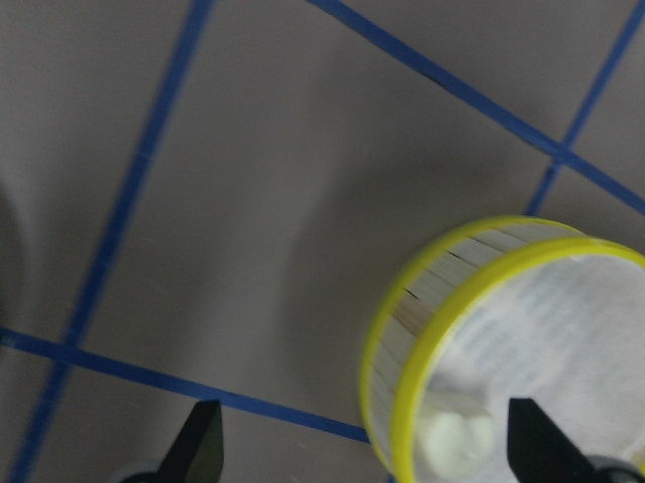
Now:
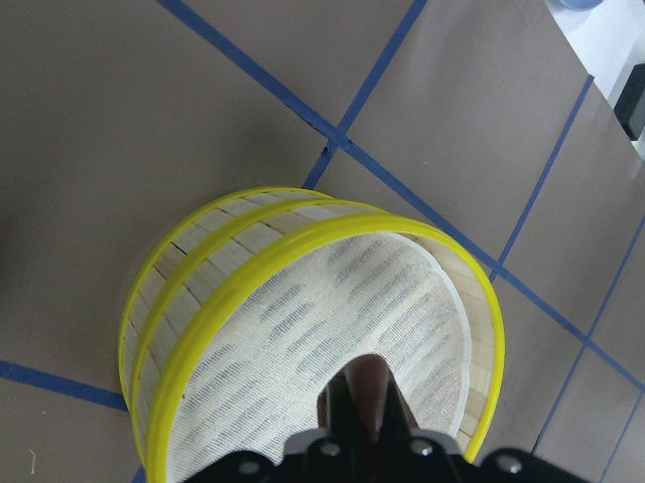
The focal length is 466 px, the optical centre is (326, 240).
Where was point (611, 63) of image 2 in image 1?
out of view
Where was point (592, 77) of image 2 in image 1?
out of view
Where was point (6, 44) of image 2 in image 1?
[338, 157]
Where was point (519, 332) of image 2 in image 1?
out of view
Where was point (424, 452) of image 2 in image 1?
on the gripper
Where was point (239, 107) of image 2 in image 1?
[530, 164]
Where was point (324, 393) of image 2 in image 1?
on the gripper
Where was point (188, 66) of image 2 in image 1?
[483, 137]
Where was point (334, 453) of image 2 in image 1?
on the gripper
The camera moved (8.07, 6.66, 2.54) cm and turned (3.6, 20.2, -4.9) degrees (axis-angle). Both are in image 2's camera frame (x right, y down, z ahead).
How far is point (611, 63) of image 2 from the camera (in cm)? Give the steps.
In image 1: out of view, so can't triangulate
Estimated depth ≈ 51.8 cm
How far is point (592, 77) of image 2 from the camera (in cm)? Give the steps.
In image 1: out of view, so can't triangulate
Estimated depth ≈ 50.5 cm
